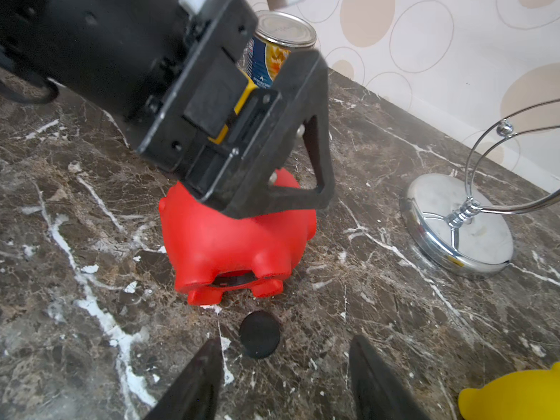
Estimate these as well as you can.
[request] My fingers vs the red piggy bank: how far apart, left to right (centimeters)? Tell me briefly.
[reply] From here, 4.0 centimetres left.
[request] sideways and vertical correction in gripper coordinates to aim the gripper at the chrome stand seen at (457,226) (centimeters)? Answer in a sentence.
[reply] Move 21.2 centimetres right and 5.9 centimetres down.
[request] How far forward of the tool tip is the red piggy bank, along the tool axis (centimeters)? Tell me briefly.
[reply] 6.6 centimetres.
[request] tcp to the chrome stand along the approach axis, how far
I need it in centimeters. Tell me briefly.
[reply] 20.1 centimetres forward.
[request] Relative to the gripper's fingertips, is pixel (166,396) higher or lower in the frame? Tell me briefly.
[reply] In the frame, pixel (166,396) appears lower than the gripper's fingertips.
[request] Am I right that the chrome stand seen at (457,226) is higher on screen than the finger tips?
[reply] Yes.
